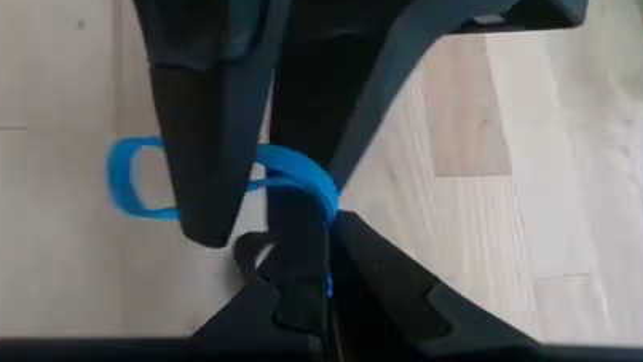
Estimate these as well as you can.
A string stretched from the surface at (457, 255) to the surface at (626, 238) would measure 4.6 inches.
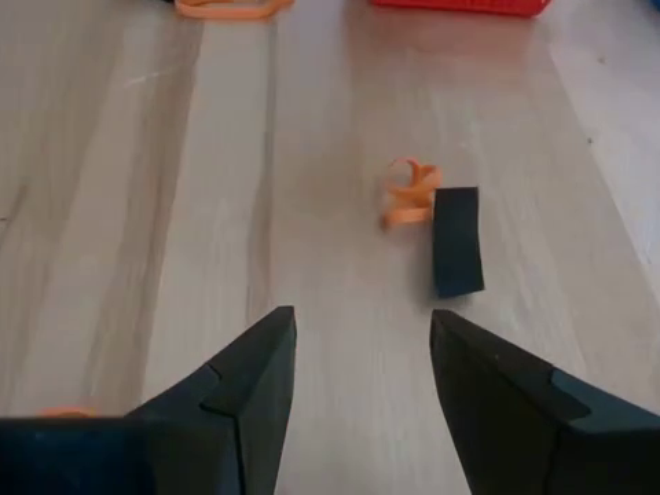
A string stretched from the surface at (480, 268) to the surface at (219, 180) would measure 5.2 inches.
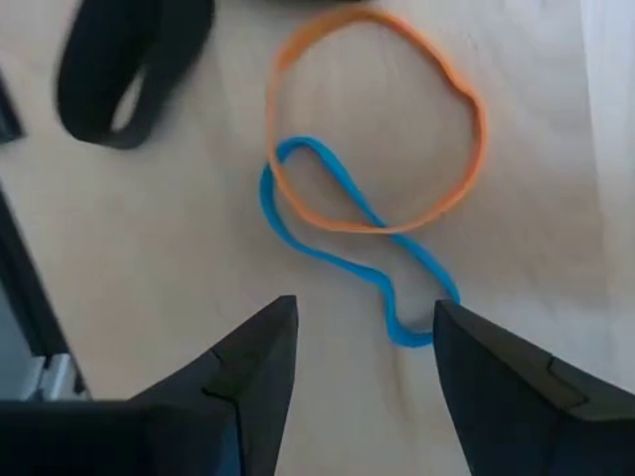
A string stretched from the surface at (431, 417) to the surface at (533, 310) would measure 1.9 inches.
